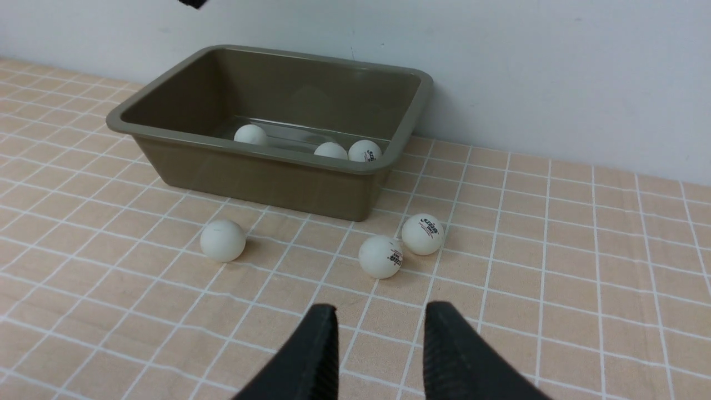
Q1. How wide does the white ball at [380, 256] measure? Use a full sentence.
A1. Width-wise, the white ball at [380, 256] comes in at 4.0 cm.

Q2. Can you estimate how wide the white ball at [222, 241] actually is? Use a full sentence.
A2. The white ball at [222, 241] has a width of 4.0 cm.

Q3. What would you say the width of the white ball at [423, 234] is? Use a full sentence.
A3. To fit around the white ball at [423, 234], the fingers should spread 3.9 cm.

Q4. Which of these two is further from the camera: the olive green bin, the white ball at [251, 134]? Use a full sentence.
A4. Of the two, the olive green bin and the white ball at [251, 134], the farther is the olive green bin.

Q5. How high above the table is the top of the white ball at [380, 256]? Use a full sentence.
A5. The top of the white ball at [380, 256] is 3.8 cm above the table.

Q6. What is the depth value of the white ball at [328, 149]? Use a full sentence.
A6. The camera sees the white ball at [328, 149] at a depth of 57.3 cm.

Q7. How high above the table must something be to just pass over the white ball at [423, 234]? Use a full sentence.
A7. Measured up from the table, the highest point of the white ball at [423, 234] is at 4.0 cm.

